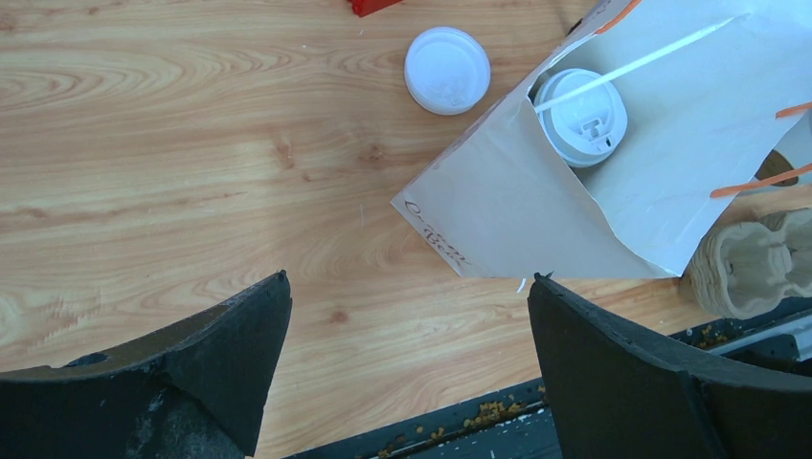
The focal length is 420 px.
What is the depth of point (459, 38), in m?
0.445
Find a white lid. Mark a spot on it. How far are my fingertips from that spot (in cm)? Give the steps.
Where the fingertips would meet: pixel (409, 282), depth ≈ 14.9 cm
White lid: pixel (446, 72), depth ≈ 44.3 cm
Forward = object depth − fingertip depth = 44.3 − 14.9 = 29.4 cm
Right of the fingertips ≈ 3.7 cm
Down from the fingertips ≈ -19.1 cm
Total distance = √(forward² + right² + down²) = √(29.4² + 3.7² + (-19.1)²) = 35.3 cm
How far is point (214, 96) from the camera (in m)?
0.397
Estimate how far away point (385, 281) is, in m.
0.425
